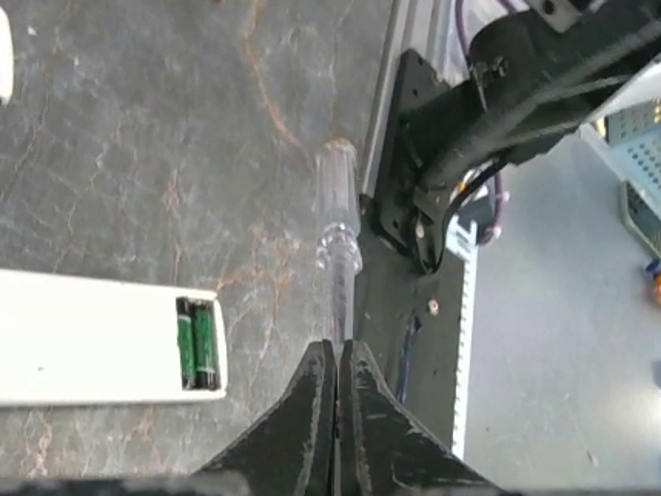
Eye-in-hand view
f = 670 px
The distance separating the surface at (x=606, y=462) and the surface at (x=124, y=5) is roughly 20.9 inches.
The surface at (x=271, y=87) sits 17.4 inches from the camera.
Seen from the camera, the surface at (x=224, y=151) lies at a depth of 15.5 inches.
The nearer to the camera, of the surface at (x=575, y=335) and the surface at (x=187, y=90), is the surface at (x=187, y=90).
